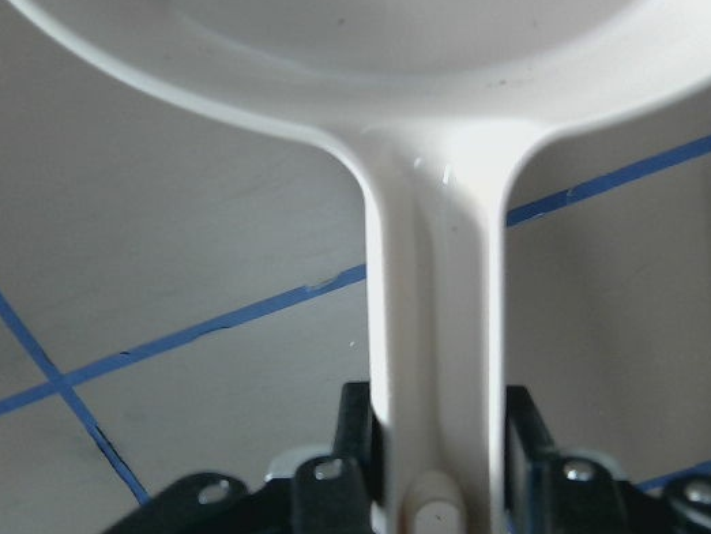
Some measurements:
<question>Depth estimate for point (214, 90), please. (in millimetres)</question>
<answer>about 169 millimetres</answer>
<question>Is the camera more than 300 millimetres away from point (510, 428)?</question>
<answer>no</answer>
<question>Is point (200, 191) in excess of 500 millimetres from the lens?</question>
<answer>no</answer>
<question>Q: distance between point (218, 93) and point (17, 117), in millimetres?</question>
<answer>about 204 millimetres</answer>
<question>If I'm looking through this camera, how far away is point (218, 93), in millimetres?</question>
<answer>about 168 millimetres</answer>
